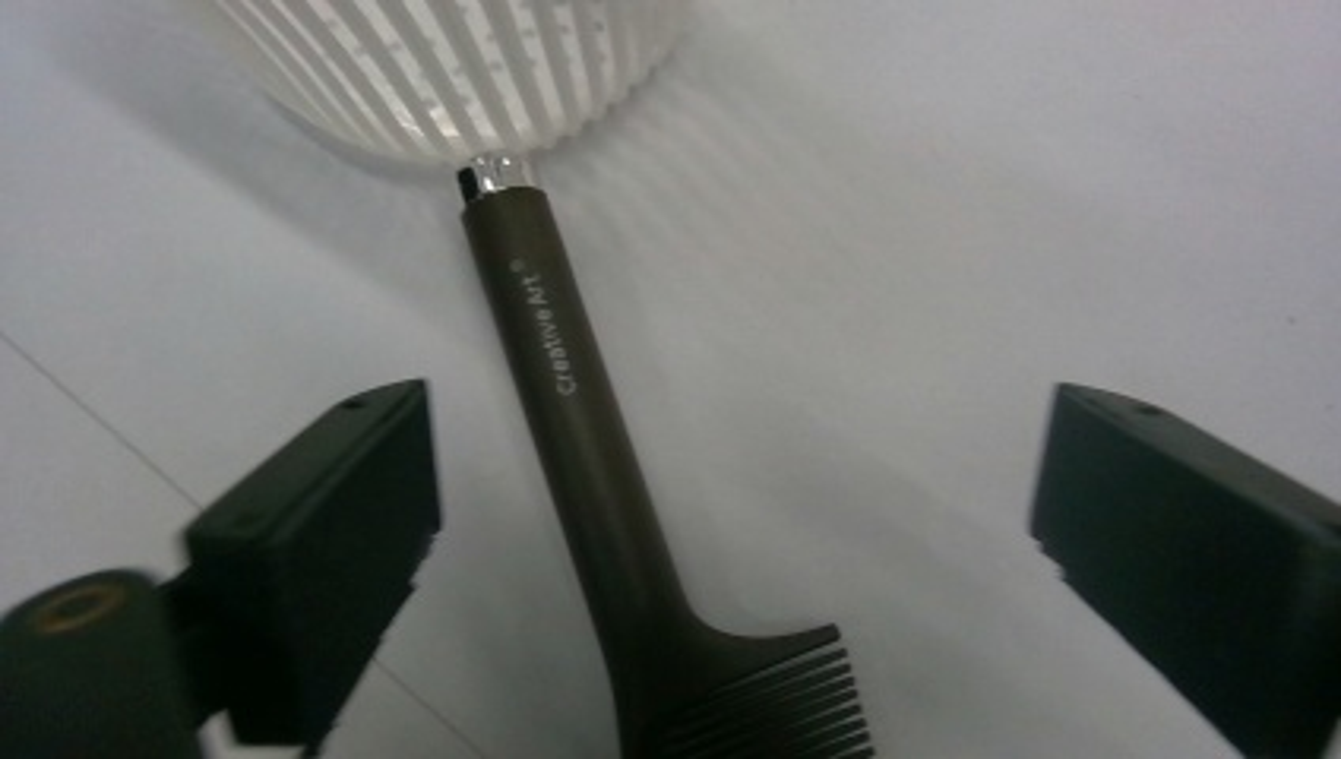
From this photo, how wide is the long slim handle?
around 1.7 cm
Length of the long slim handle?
around 9.2 cm
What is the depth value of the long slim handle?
around 13.3 cm
